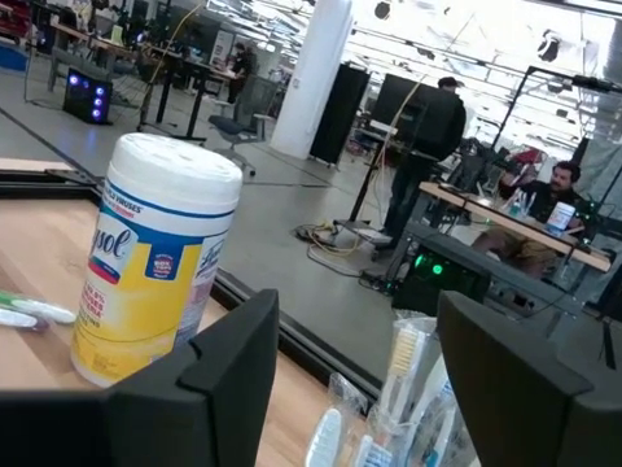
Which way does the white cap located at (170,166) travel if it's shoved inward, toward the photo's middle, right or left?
right
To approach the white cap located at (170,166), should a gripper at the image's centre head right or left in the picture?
left
